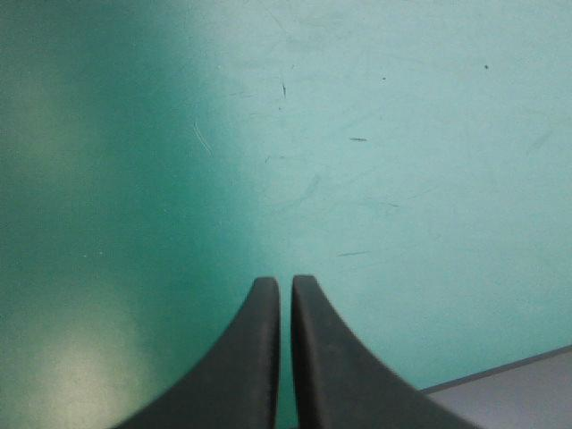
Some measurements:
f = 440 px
1. Report the depth value at the spot at pixel (x=496, y=56).
25.6 centimeters
2. Distance of the spot at pixel (x=329, y=159) from the lens?
23.9 centimeters
3. Does the spot at pixel (x=71, y=97) lie beyond 57 centimeters of the camera?
no
4. What depth would a depth sensor at the camera report for the spot at pixel (x=503, y=202)?
23.2 centimeters
